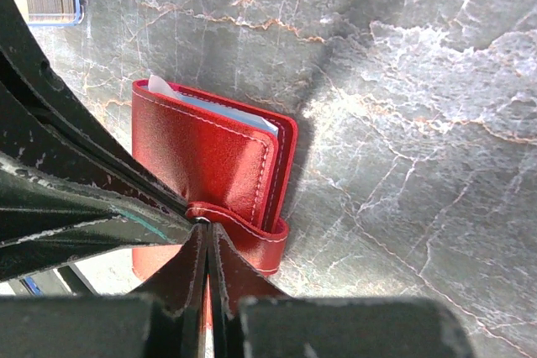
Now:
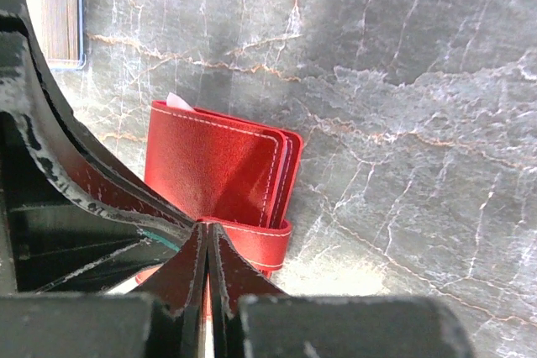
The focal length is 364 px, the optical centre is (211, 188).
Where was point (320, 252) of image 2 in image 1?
[338, 260]
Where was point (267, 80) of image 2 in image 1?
[282, 40]
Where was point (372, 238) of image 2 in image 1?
[405, 253]
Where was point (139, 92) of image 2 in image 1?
[138, 51]
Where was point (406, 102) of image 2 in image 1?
[472, 77]
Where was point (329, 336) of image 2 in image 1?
on the gripper
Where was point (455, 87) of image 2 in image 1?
out of view
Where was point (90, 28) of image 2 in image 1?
out of view
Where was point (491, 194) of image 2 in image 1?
out of view
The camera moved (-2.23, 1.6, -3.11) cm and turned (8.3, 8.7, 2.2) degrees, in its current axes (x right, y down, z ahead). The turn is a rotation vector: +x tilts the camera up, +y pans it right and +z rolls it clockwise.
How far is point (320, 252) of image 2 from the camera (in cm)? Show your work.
In image 1: (338, 260)
Lens distortion: small
Corrected for the turn = (338, 260) rotated by (-8.3, -8.7, -2.2) degrees = (286, 309)
Parallax in y = 309 − 252 = 57 px
Pixels from centre = 309 − 188 = 121 px
Depth = (focal length × move down − pixels from centre × move ahead) / parallax = (364 × 1.6 − 121 × (-3.11)) / 57 = (582.4 − (-376.31)) / 57 = 958.71 / 57 = 16.8 cm
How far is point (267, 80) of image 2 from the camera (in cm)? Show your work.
In image 1: (282, 40)
Lens distortion: small
Corrected for the turn = (282, 40) rotated by (-8.3, -8.7, -2.2) degrees = (219, 99)
Parallax in x = 219 − 267 = -48 px
Pixels from centre = 219 − 211 = 8 px
Depth = (focal length × move right − pixels from centre × move ahead) / parallax = (364 × (-2.23) − 8 × (-3.11)) / (-48) = (-811.72 − (-24.88)) / (-48) = -786.84 / (-48) = 16.4 cm
